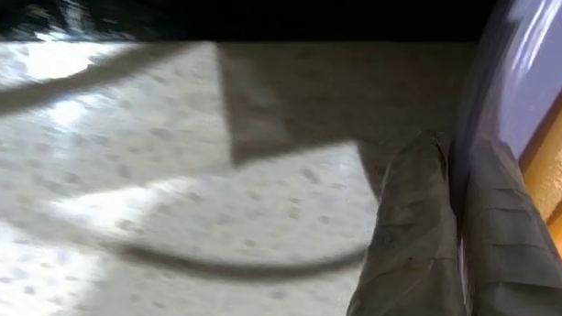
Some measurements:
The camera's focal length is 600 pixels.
Operator: Taking 8 cm as the threshold, is the spot at (523, 86) beyond it from the camera? Reply YES or NO.
Robot: YES
Operator: Please tell me the depth of the spot at (350, 120) as seen from the camera. I need it in centimeters.
Robot: roughly 16.0 cm
Operator: the depth at the spot at (258, 136) (centimeters)?
Robot: roughly 16.0 cm
Operator: depth from camera for the spot at (168, 159)
I need it in centimeters.
Robot: roughly 16.0 cm
Operator: What's the z-distance of the spot at (210, 69) from the camera (centimeters)?
Robot: roughly 15.1 cm
Operator: Can you estimate how far the spot at (40, 106) is from the spot at (210, 69) (centimeters)?
Robot: roughly 3.9 cm
Operator: Tell me the distance from the viewpoint to the spot at (56, 209). I need it in centimeters.
Robot: roughly 16.2 cm
